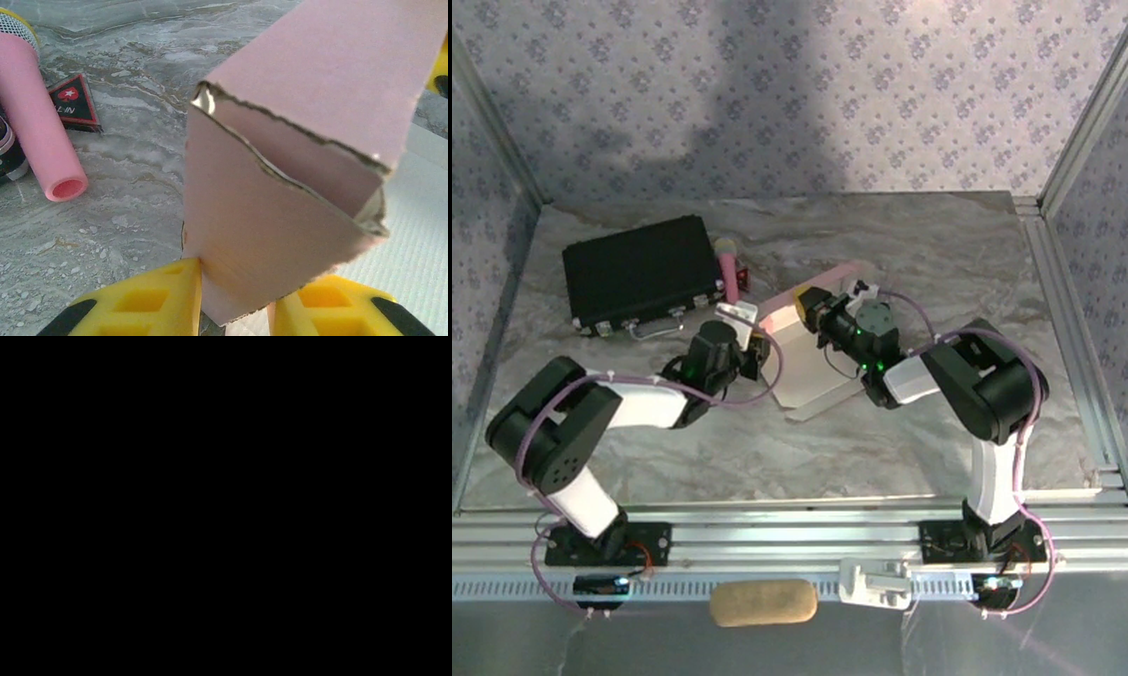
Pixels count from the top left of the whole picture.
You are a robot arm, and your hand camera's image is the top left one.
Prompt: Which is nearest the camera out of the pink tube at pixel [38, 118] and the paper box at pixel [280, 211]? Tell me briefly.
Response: Closer: the paper box

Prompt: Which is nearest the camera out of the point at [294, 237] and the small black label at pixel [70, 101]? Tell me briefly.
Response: Closer: the point at [294, 237]

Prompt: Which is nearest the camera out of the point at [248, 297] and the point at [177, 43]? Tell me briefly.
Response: Closer: the point at [248, 297]

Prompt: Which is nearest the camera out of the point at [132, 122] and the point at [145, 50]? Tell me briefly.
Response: Closer: the point at [132, 122]

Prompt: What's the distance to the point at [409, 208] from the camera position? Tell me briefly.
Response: Estimated at 0.196 m.

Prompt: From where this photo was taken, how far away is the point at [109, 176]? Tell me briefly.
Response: Approximately 0.184 m.

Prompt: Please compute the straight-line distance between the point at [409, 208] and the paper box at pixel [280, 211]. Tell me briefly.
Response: They're about 0.193 m apart.

